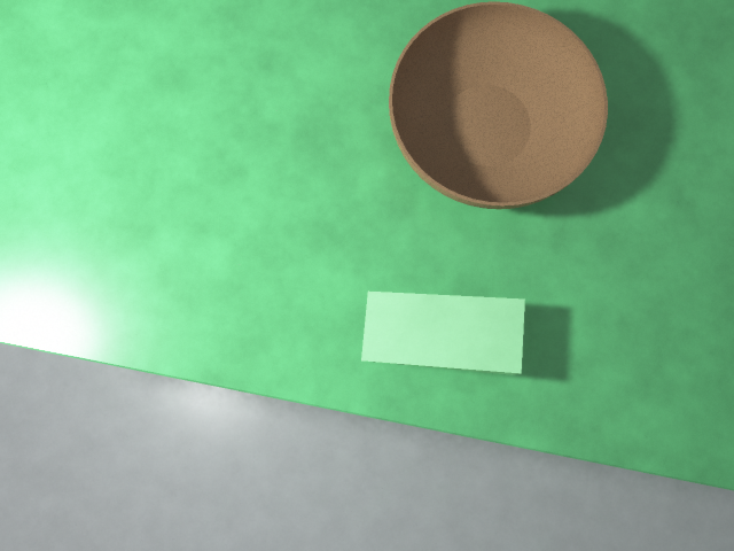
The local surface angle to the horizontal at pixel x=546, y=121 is 22 degrees.
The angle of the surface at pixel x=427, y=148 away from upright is 62 degrees.
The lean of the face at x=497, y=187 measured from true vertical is 61 degrees.
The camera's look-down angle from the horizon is 79 degrees.
